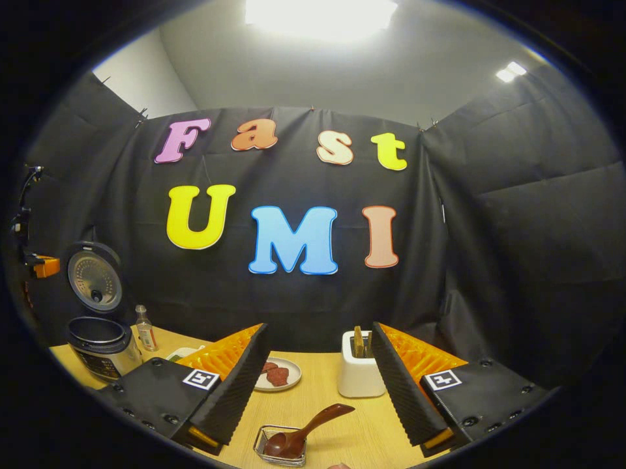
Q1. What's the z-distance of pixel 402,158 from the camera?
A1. 1020 mm

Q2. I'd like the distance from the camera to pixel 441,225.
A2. 864 mm

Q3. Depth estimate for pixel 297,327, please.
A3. 782 mm

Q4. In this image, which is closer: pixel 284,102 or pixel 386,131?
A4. pixel 386,131

